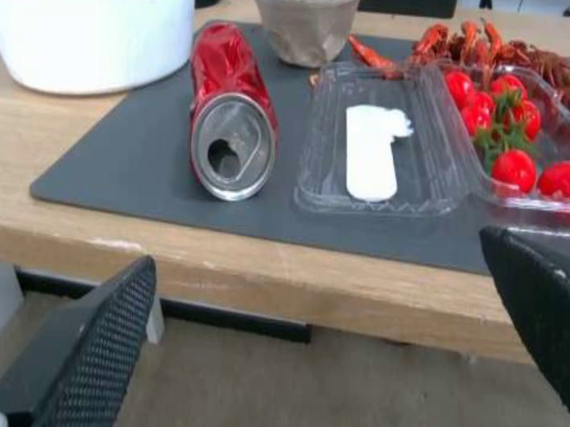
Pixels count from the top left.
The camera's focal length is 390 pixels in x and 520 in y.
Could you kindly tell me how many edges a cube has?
12 edges
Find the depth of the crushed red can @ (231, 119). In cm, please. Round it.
24 cm
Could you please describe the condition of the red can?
The red can is crushed and lying on its side.
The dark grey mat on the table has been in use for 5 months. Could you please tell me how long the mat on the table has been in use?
5 months
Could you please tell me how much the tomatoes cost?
The photo can't show that.
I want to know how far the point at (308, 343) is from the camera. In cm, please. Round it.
117 cm
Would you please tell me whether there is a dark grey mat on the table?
Yes, there is.
